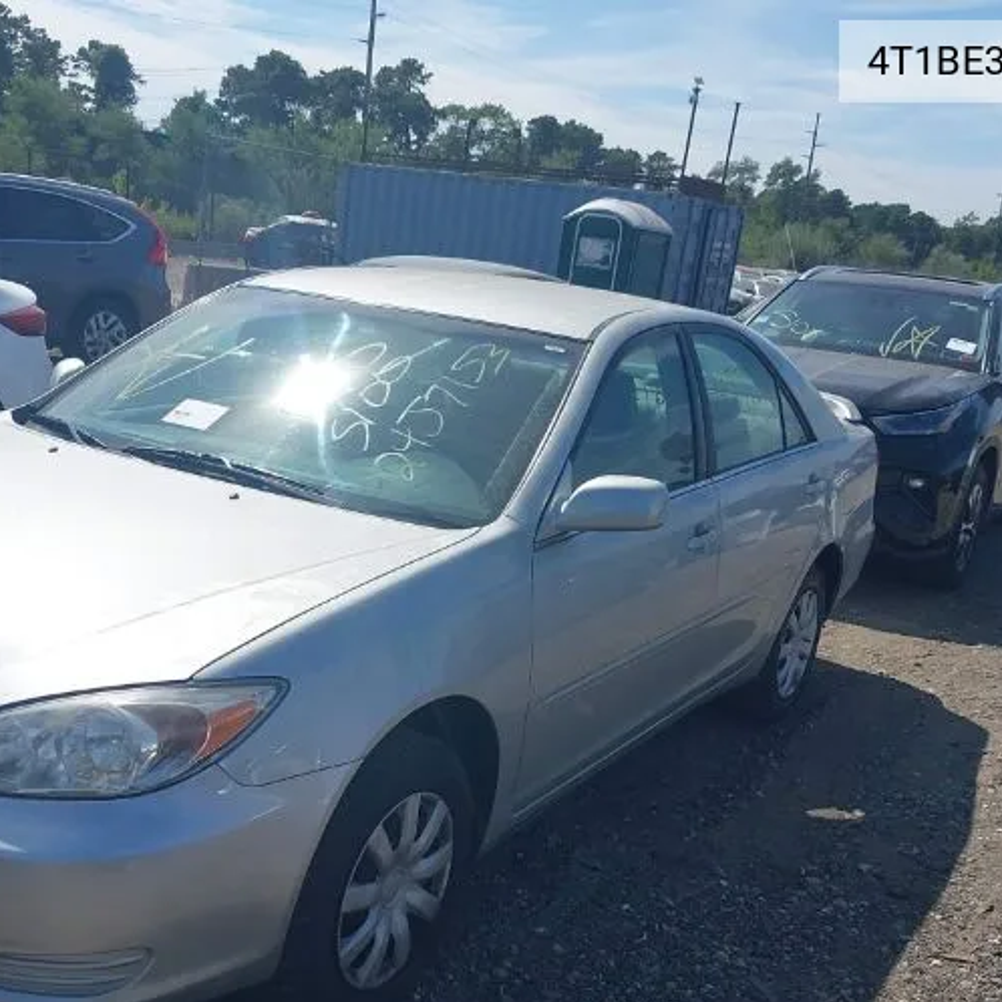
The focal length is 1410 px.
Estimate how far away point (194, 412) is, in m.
3.953
